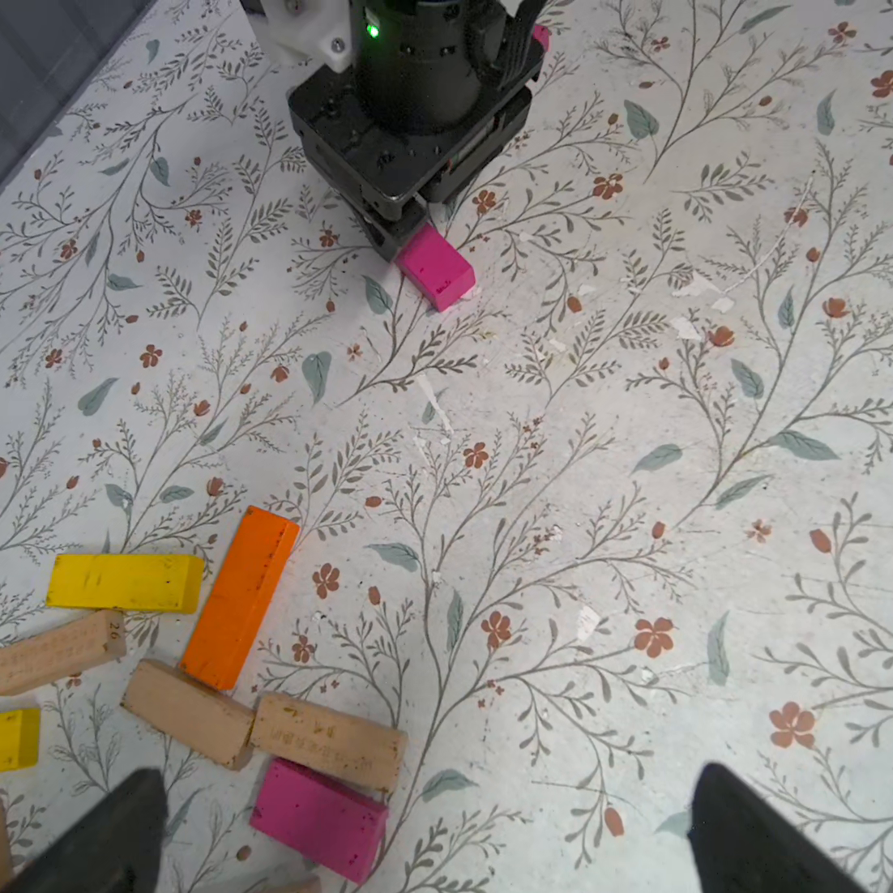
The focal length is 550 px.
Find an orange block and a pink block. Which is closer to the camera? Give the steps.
Orange block: at (265, 538), depth ≈ 29.8 cm
Pink block: at (314, 815), depth ≈ 25.3 cm
Compare the depths: 25.3 < 29.8
Closer to the camera: pink block
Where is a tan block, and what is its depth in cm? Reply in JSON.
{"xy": [200, 717], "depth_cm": 27.7}
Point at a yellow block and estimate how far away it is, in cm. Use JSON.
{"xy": [130, 582], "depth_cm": 30.7}
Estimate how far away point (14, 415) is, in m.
0.381
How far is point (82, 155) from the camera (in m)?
0.446
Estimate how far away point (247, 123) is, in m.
0.414
